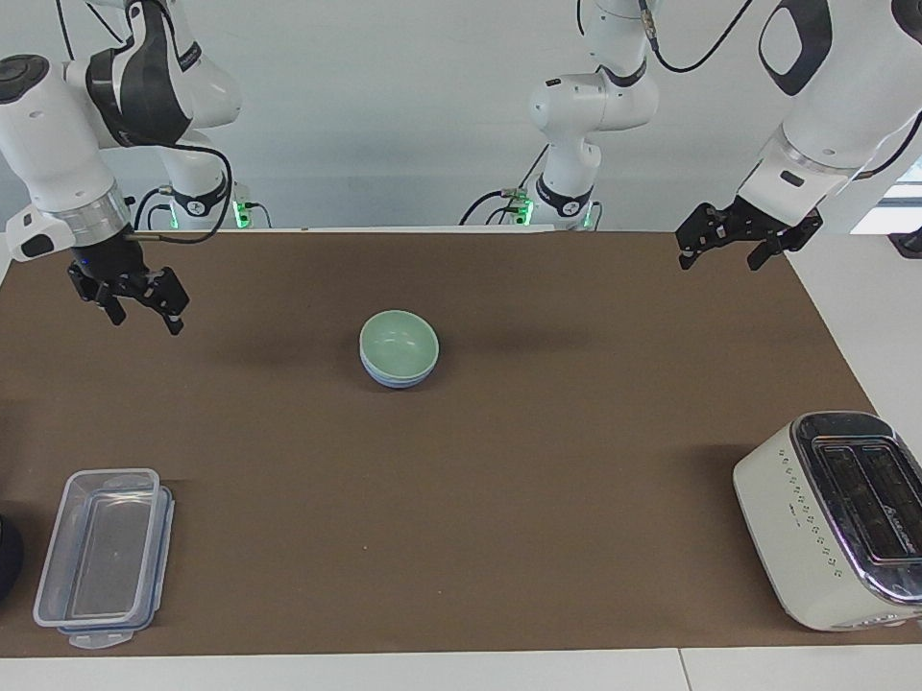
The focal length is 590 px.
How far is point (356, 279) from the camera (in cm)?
117.0
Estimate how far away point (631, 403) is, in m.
1.01
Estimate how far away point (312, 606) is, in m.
0.82
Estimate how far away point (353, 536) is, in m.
0.88
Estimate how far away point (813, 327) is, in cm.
112.5
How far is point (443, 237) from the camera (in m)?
1.25
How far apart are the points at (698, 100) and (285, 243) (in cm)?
133.3
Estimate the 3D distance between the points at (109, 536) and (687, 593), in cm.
83.6
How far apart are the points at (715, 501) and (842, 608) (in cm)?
21.4
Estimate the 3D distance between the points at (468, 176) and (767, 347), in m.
1.09
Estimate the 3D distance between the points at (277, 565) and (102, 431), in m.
0.37
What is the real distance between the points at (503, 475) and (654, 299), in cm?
49.5
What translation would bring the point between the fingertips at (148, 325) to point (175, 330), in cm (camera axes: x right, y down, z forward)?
4.4, 0.7, -2.2
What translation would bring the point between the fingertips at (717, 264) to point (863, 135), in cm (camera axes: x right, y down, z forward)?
-0.4, -8.3, -24.0
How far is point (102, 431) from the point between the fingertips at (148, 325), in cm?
27.4
